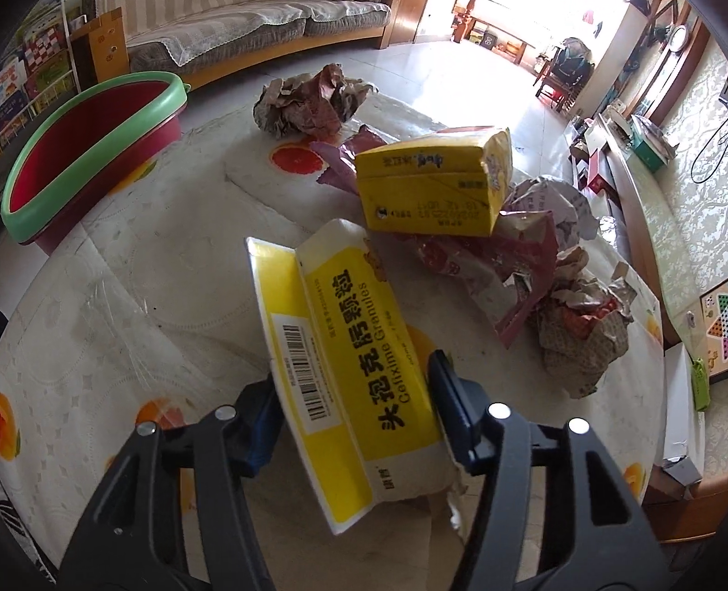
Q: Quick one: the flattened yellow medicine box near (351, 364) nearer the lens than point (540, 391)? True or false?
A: True
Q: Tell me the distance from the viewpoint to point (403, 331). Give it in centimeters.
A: 10.6cm
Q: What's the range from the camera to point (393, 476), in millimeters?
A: 86mm
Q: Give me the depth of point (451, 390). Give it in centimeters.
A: 8.8cm
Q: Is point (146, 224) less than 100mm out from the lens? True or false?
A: False
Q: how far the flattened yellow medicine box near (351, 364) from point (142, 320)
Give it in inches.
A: 4.4in
